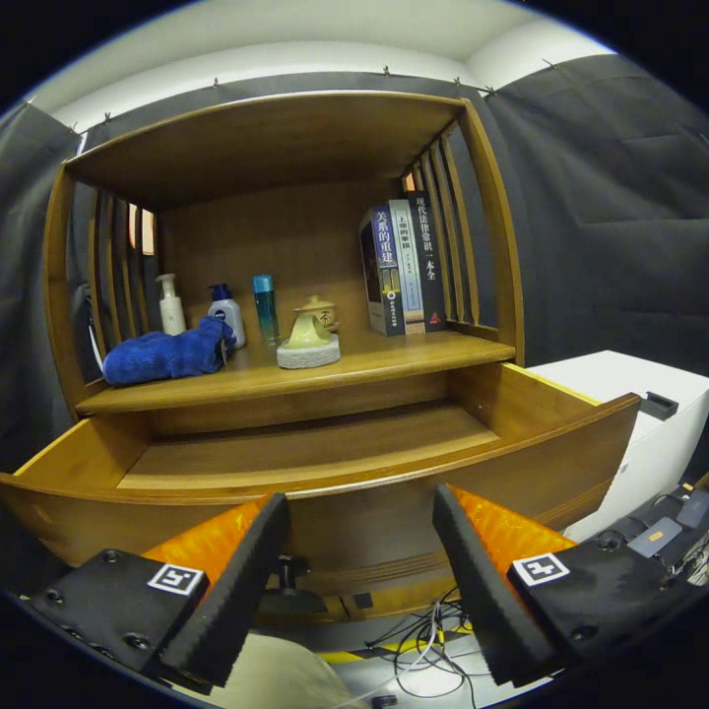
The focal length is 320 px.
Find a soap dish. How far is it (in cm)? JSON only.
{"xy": [295, 357], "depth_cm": 35.5}
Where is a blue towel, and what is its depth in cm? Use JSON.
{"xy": [161, 355], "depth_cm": 35.4}
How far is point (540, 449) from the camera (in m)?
0.15
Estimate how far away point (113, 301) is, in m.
0.39
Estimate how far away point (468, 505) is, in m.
0.12
